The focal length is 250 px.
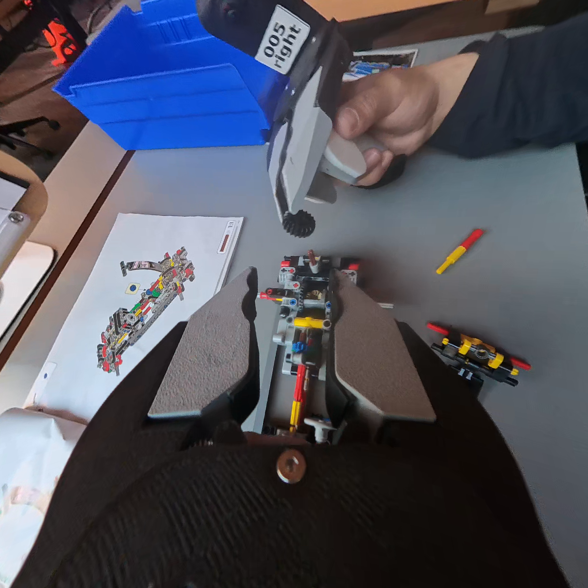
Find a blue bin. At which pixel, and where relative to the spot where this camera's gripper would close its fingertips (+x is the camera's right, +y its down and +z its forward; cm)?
(165, 89), offset (-15.3, -23.0, 14.3)

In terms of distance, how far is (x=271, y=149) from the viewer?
0.211 meters

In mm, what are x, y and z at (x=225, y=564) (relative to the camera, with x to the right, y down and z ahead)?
(-11, 42, 39)

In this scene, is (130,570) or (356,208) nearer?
(130,570)

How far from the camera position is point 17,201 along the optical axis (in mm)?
291

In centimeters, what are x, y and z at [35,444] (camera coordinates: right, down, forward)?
(-24.2, 14.1, 23.0)

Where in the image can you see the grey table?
[477,197]

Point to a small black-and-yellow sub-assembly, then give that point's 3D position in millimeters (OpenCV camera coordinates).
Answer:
[477, 353], at (132, 43, 177)

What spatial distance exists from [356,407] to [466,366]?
0.554 feet

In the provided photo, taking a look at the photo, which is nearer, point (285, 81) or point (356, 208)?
point (356, 208)

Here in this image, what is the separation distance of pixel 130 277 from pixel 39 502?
21.9cm

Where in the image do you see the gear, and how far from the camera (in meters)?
[298,224], 0.155 meters

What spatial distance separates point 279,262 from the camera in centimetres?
26.7

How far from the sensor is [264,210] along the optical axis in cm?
30.1

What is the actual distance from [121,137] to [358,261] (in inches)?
16.97

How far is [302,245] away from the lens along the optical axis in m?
0.269

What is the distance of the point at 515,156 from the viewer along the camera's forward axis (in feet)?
0.823

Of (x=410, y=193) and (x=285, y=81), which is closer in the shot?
(x=410, y=193)

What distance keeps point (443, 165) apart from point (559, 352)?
0.204 m

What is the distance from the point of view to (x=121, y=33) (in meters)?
0.394

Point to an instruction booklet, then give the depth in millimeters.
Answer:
(143, 286), 294 millimeters

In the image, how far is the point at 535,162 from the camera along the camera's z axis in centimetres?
24.3
